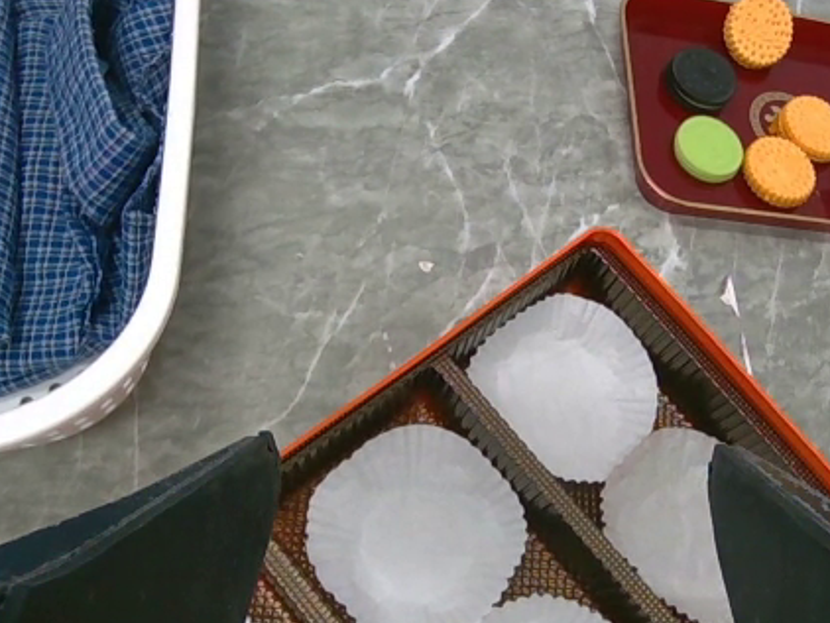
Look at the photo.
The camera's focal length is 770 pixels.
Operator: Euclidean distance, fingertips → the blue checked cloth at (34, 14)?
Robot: 38.3 centimeters.
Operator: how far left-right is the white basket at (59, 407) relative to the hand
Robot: Left: 14.9 centimeters.
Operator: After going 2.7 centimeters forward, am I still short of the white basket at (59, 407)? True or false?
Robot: True.
